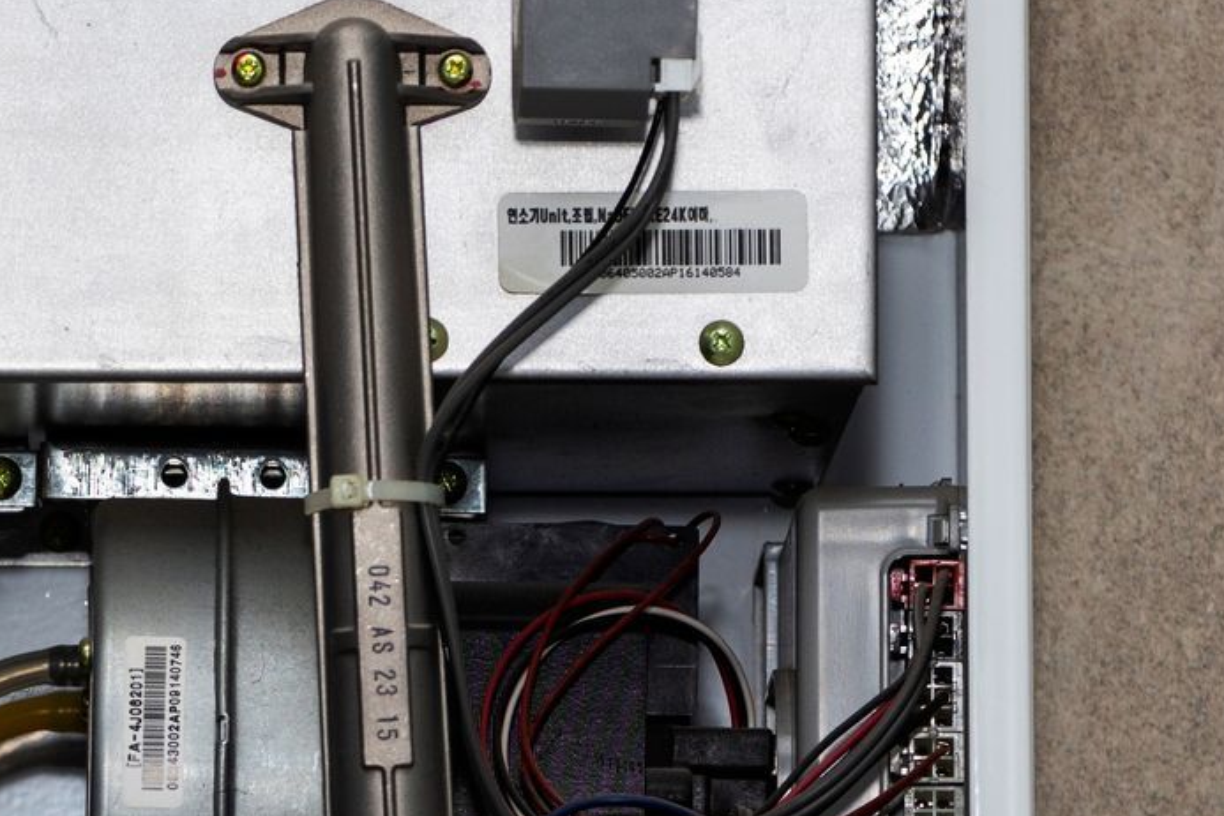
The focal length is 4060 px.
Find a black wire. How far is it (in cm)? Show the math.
Location: (569, 283)
Edges: (424, 467), (682, 117)
Size in the image = sqrt((682 - 424)**2 + (467 - 117)**2) = 435 px
Real size ~ 8.3 cm
Distance = focal length * real size / size in the image = 4060 * 8.3 / 435 = 77.5 cm
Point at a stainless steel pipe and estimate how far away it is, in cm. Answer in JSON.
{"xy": [380, 629], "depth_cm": 74.1}
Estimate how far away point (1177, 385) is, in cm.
92.7
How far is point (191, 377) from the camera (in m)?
0.783
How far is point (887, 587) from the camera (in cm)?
78.8
